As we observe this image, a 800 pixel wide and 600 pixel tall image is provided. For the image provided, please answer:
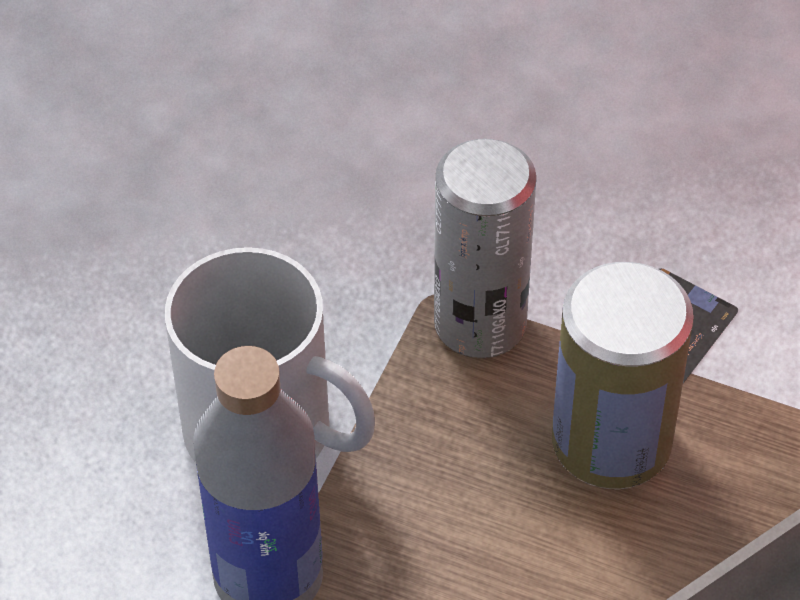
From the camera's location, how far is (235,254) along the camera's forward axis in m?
1.140

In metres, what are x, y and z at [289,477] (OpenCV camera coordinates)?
(-0.052, 0.084, 1.028)

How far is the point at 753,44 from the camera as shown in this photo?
1.375 meters

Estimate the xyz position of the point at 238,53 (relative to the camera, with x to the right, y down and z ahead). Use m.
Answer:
(-0.102, -0.156, 1.373)

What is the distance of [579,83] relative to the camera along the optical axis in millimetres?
1355

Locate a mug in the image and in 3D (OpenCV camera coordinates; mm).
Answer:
(264, 318), at (-74, 10, 1184)

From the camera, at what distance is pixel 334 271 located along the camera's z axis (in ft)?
4.151

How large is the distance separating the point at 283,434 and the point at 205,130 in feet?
1.190

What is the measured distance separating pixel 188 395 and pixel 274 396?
5.49 inches

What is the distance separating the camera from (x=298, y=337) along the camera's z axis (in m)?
1.183

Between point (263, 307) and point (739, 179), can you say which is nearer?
point (263, 307)

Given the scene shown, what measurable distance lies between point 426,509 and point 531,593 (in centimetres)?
7.5

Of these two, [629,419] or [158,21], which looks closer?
[629,419]

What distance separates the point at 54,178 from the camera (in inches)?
51.59

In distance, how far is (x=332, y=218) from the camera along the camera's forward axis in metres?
1.290

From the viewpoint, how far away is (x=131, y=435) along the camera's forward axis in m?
1.196

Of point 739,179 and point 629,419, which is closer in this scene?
point 629,419

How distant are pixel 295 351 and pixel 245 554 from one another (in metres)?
0.106
